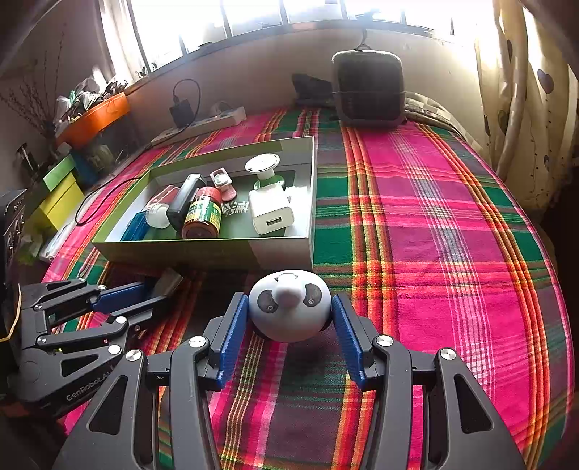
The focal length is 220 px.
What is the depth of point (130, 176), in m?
0.387
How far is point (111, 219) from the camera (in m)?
0.210
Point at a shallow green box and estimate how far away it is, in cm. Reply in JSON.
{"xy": [203, 253], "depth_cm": 15.6}
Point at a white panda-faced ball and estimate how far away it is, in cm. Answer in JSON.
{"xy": [289, 310], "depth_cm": 10.9}
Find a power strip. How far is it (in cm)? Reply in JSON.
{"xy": [203, 124], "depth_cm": 43.3}
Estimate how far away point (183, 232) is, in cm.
16.9
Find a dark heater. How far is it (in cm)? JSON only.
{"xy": [368, 86], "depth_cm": 26.2}
